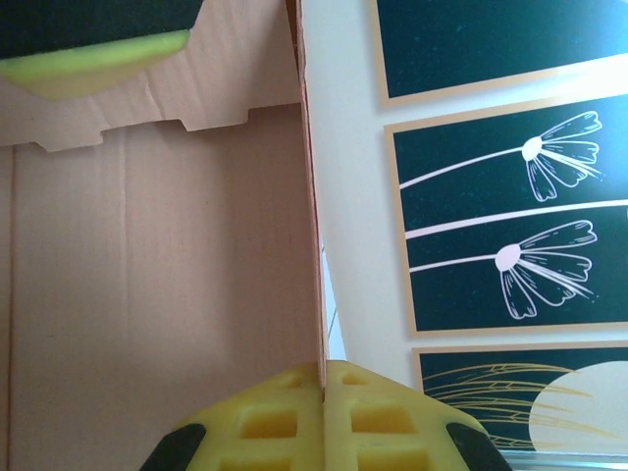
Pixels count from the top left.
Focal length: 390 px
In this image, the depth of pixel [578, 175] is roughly 18.8 in.
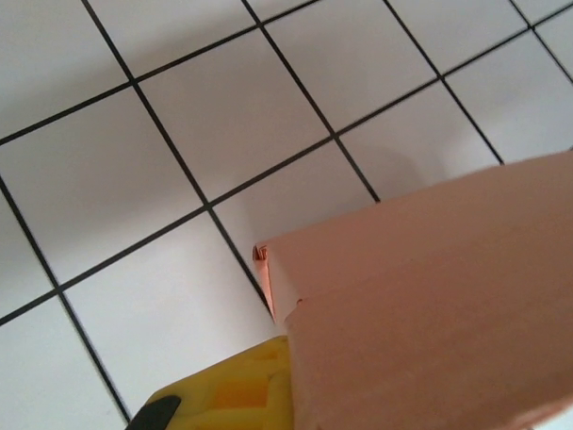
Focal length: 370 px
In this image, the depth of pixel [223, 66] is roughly 10.3 in.
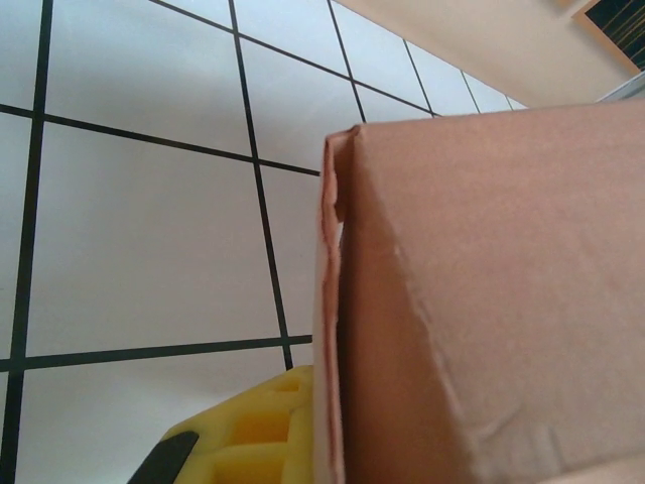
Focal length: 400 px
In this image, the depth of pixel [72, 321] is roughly 5.5 in.
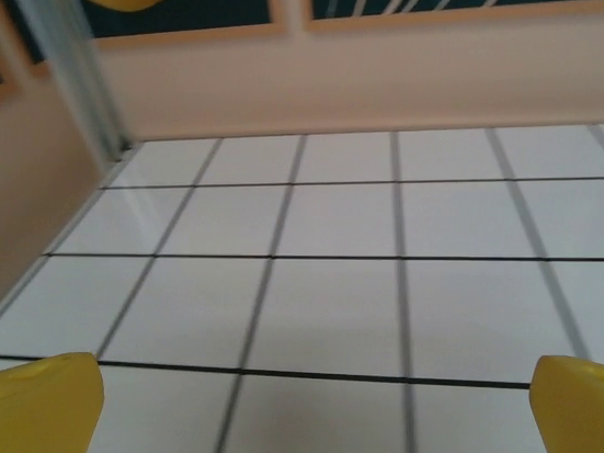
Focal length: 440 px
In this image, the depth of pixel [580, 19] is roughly 16.1 in.
